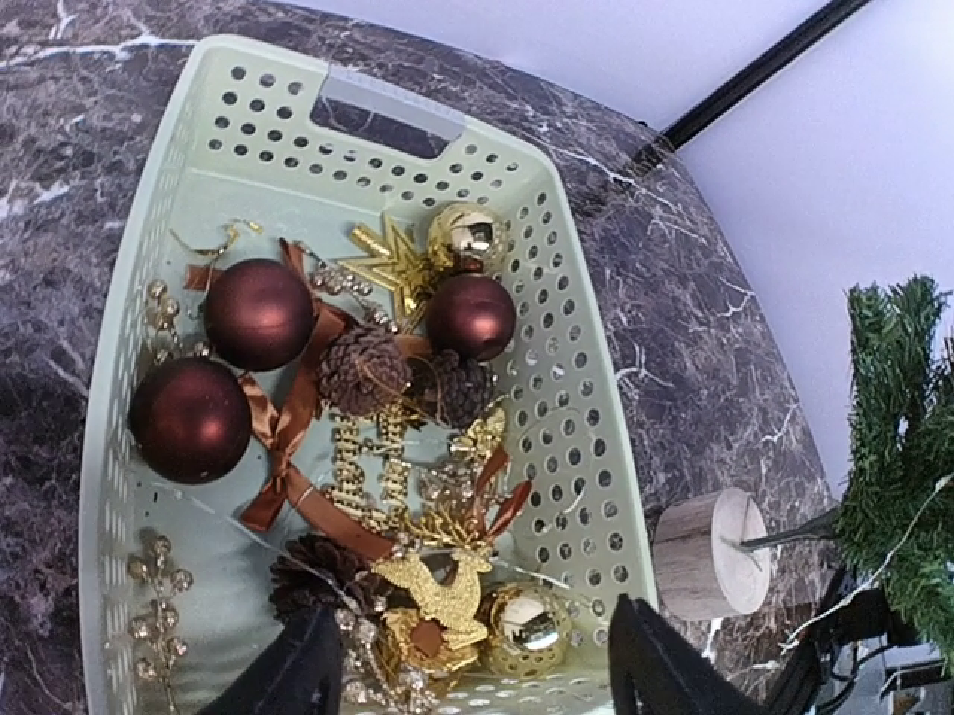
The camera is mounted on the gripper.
which is further from the gripper's fingertips, the gold star at (391, 256) or the gold ball at (529, 627)? pick one.
1) the gold ball
2) the gold star
2

In the image, to move the gold star at (391, 256) to the gold reindeer at (437, 590), is the direction down or up?
1) down
2) up
1

What's the sideways direction that gets the gripper clear of the gold reindeer at (437, 590)?
1) right
2) left
1

